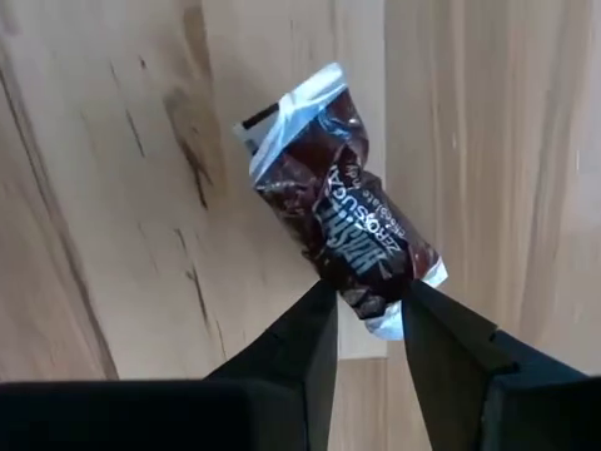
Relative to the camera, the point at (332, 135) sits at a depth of ninety-three millimetres.
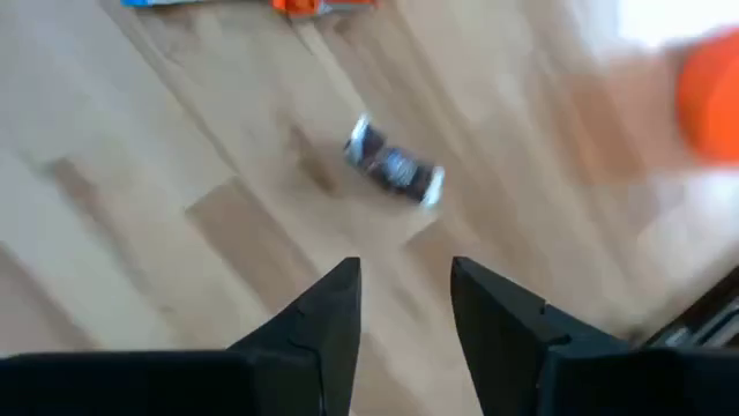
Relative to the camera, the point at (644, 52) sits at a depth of two hundred eighty-eight millimetres.
